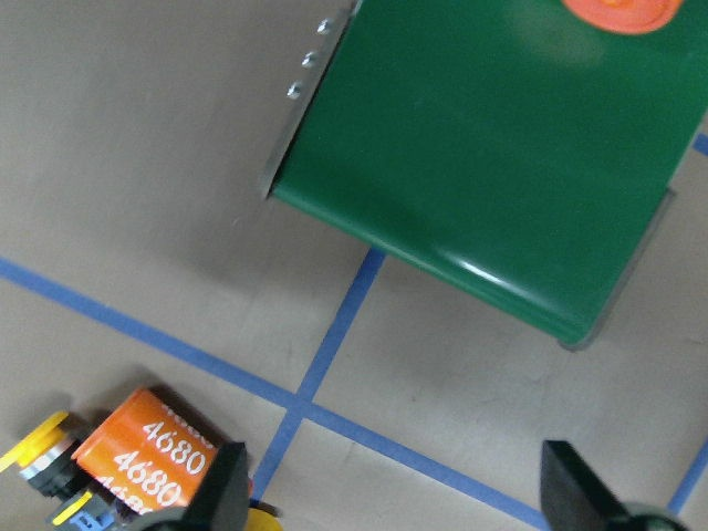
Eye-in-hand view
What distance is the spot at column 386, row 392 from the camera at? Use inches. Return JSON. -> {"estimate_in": 11.3}
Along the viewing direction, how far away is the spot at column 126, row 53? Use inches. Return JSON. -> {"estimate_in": 10.4}
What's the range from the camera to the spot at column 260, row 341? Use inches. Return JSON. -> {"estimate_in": 11.0}
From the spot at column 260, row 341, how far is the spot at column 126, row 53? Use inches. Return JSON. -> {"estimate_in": 6.5}
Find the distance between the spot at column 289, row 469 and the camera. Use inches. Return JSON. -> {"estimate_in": 11.2}
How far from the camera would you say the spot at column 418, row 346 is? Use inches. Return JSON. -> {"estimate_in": 11.3}
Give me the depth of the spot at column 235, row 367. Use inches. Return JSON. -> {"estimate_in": 11.0}
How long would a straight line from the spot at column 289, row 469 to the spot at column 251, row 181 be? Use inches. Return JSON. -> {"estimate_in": 6.3}
